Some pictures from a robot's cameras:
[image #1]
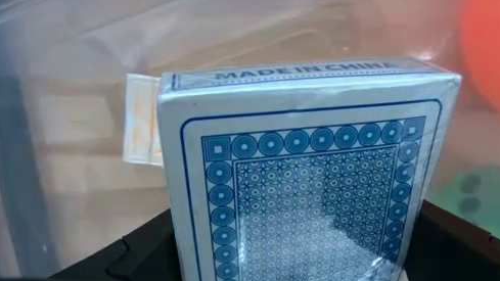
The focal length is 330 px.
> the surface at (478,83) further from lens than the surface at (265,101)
yes
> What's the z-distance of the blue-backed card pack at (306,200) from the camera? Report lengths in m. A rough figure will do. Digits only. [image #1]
0.07
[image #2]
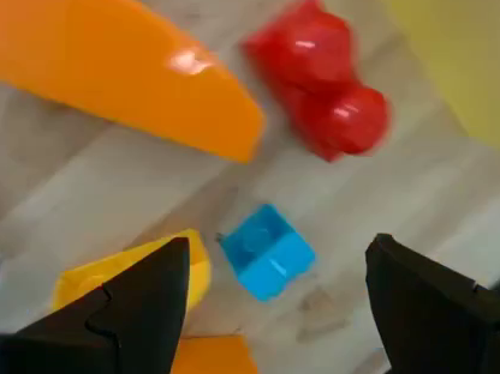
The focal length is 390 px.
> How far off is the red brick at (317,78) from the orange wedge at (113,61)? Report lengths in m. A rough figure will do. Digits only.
0.07
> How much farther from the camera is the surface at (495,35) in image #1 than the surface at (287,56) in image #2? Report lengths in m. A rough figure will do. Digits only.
0.11
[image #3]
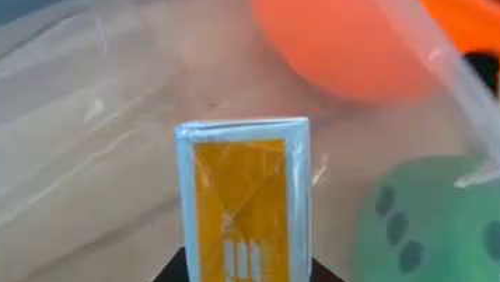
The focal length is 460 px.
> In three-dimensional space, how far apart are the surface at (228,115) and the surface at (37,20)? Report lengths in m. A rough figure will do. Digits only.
0.13
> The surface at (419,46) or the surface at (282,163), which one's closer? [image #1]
surface at (282,163)
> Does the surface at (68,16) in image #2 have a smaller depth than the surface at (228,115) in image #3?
yes
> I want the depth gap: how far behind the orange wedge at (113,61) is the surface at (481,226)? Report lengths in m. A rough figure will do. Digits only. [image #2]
0.12
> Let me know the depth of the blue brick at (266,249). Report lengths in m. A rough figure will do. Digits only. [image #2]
0.16
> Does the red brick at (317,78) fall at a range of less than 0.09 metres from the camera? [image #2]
no
